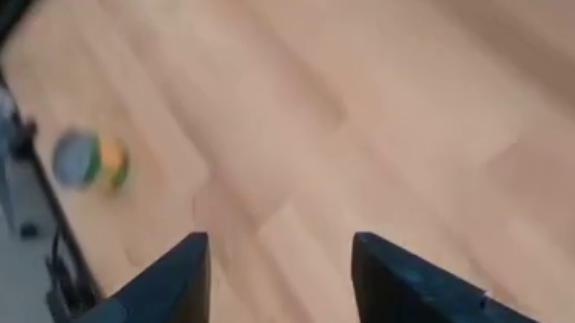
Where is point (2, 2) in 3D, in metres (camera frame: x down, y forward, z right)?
(-0.237, 0.715, -0.425)

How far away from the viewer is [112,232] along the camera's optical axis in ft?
1.787

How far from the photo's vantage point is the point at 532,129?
0.377 m

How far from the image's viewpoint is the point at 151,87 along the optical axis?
0.552 meters

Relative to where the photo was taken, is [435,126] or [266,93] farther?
[266,93]

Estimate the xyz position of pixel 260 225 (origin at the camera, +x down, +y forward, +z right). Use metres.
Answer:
(0.059, 0.463, -0.026)

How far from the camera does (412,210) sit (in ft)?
1.329

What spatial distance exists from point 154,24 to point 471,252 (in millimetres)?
407

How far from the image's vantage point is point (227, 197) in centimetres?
48.4

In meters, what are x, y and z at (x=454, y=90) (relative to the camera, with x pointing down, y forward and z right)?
(-0.055, 0.405, 0.128)

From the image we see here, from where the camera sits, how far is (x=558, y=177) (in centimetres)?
36.6

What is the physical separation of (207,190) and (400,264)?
417 mm

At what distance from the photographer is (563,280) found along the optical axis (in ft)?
1.164

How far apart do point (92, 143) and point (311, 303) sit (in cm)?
27.7

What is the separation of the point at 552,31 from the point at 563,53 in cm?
1.8

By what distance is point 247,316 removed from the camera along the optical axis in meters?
0.454

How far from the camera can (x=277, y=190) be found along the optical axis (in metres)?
0.461

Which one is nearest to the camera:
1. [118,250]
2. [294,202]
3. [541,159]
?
[541,159]

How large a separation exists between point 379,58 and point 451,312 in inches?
15.13

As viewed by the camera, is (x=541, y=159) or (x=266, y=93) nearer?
(x=541, y=159)

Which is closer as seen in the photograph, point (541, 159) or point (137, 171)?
point (541, 159)

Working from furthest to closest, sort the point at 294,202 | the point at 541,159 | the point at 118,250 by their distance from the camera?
the point at 118,250
the point at 294,202
the point at 541,159
